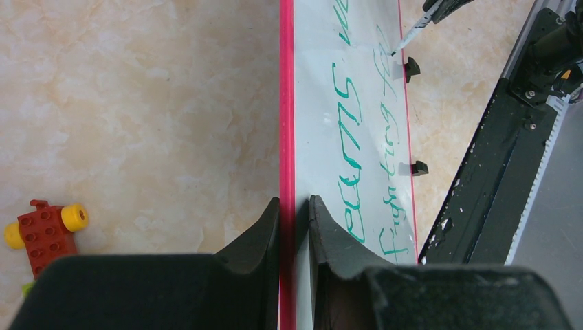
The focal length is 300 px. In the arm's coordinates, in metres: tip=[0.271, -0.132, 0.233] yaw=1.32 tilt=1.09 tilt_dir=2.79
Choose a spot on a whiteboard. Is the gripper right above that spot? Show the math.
Whiteboard: at (353, 149)
Where the gripper would land: (296, 203)
Error right in the picture: about 0.047 m
Error up in the picture: about 0.041 m
Picture right, in the arm's axes = (cos(yaw), sin(yaw)) = (cos(1.32), sin(1.32)) = (0.248, 0.969)
Picture up, in the arm's axes = (-sin(yaw), cos(yaw)) = (-0.969, 0.248)
Move = error right * picture right + error up * picture up = 0.047 * (0.248, 0.969) + 0.041 * (-0.969, 0.248) = (-0.028, 0.056) m
New position = tip + move = (0.271, -0.132) + (-0.028, 0.056) = (0.243, -0.076) m
Distance to move = sqrt((-0.028)^2 + 0.056^2) = 0.063 m
Lined up (within 0.02 m)? 0.063 >= 0.02, so no
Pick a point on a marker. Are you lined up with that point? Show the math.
Marker: at (423, 22)
Where the gripper would land: (296, 203)
Error right in the picture: about 0.158 m
Error up in the picture: about 0.205 m
Picture right, in the arm's axes = (cos(yaw), sin(yaw)) = (cos(1.32), sin(1.32)) = (0.248, 0.969)
Picture up, in the arm's axes = (-sin(yaw), cos(yaw)) = (-0.969, 0.248)
Move = error right * picture right + error up * picture up = 0.158 * (0.248, 0.969) + 0.205 * (-0.969, 0.248) = (-0.159, 0.204) m
New position = tip + move = (0.271, -0.132) + (-0.159, 0.204) = (0.112, 0.072) m
Distance to move = sqrt((-0.159)^2 + 0.204^2) = 0.259 m
Lined up (within 0.02 m)? 0.259 >= 0.02, so no
